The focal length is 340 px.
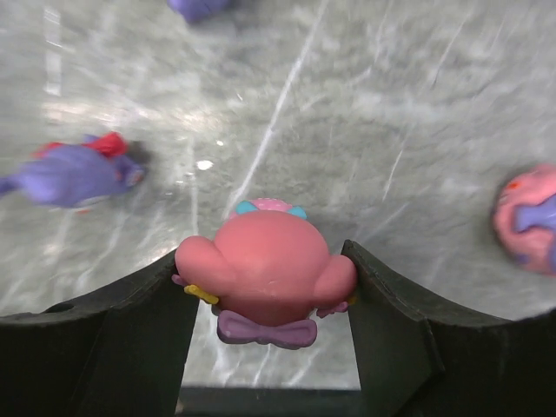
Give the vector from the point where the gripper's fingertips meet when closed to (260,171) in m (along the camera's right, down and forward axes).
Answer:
(-0.009, -0.039, 0.048)

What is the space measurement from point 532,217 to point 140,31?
23.6 centimetres

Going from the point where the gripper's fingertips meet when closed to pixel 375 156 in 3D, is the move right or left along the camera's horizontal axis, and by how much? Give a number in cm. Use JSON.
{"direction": "right", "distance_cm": 5.8}

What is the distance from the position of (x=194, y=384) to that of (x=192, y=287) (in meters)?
0.137

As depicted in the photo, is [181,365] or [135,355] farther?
[181,365]

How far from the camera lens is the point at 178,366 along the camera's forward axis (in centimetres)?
11.5

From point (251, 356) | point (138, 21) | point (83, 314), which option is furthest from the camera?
point (251, 356)

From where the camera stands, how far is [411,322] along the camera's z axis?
0.220 feet

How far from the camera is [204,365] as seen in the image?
0.207 metres

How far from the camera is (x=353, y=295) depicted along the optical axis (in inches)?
4.61

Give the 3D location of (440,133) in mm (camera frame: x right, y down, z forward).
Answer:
(91, -43, 200)

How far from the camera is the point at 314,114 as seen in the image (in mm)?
195

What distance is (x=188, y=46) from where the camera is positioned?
7.43 inches

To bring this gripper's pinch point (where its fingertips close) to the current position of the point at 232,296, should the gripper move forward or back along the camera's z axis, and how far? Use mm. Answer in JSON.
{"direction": "back", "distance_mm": 49}

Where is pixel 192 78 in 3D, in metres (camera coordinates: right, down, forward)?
(-0.052, -0.072, 0.190)

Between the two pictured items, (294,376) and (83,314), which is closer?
(83,314)

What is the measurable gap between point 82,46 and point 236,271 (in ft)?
0.552

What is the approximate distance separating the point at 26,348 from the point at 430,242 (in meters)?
0.200

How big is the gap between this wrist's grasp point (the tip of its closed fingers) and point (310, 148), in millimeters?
74

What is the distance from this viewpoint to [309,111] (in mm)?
195

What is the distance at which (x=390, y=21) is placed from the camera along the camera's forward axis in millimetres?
192

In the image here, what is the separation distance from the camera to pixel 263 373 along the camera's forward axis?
209mm

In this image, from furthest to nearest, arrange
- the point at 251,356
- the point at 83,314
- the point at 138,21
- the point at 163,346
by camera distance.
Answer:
the point at 251,356
the point at 138,21
the point at 163,346
the point at 83,314

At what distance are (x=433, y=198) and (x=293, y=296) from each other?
0.138 metres

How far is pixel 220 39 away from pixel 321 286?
0.500 ft

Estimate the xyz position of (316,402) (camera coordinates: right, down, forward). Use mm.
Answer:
(20, 125, 216)

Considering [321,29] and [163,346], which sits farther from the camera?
[321,29]
